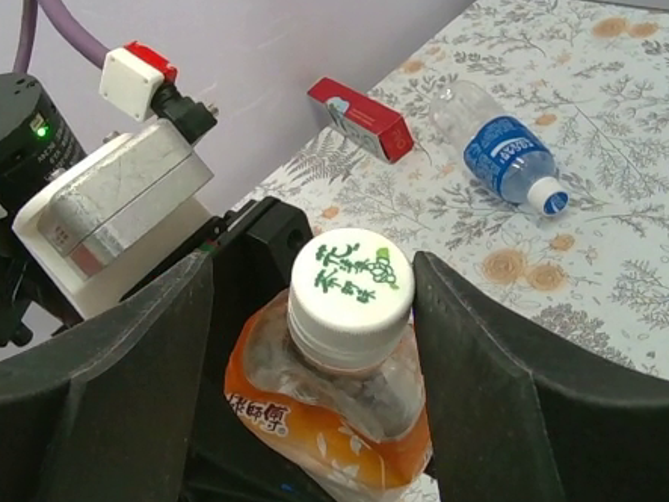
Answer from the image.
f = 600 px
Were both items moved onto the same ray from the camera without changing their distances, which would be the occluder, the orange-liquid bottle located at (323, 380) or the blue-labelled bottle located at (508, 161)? The orange-liquid bottle
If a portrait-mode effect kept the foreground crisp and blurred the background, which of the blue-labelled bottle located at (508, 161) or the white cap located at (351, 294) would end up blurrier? The blue-labelled bottle
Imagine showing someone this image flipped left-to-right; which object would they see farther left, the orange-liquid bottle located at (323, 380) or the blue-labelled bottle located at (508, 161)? The blue-labelled bottle
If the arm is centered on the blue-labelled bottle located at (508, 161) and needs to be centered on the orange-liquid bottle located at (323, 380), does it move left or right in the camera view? Left
